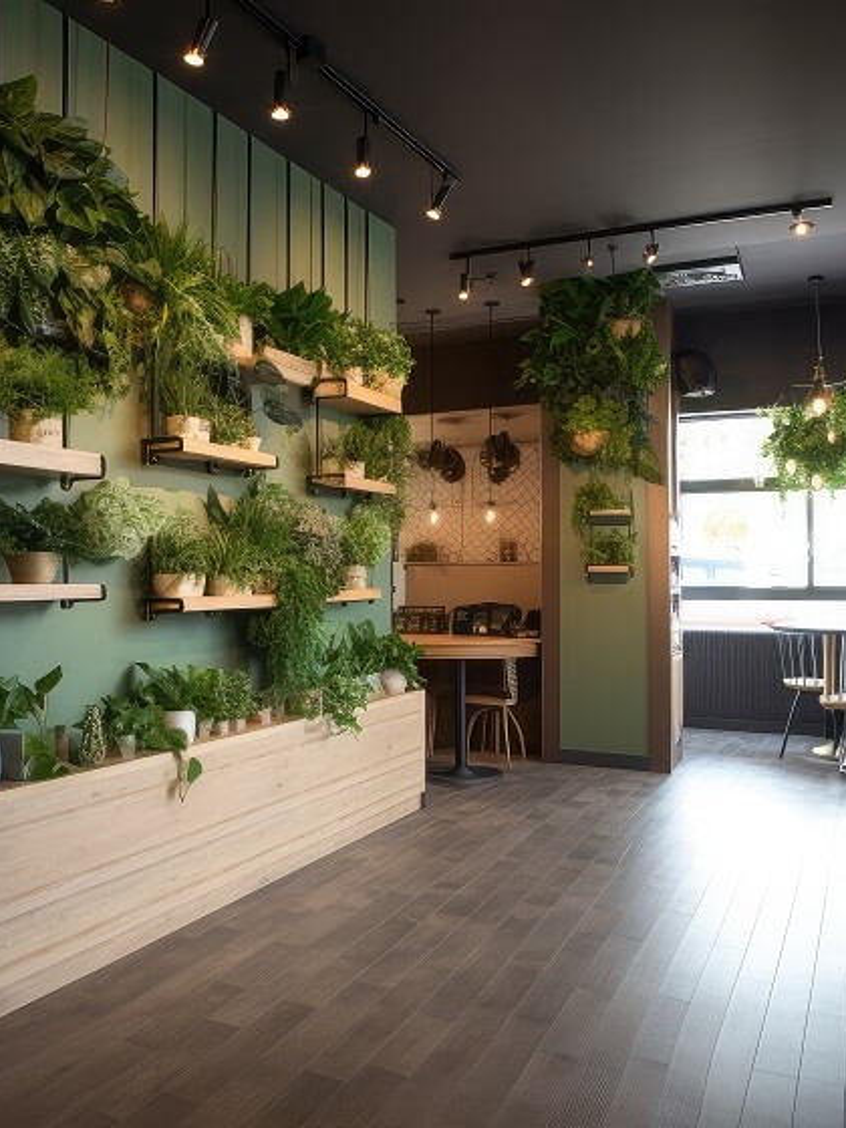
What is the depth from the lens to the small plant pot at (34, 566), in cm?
320.3
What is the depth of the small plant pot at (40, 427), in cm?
318.6
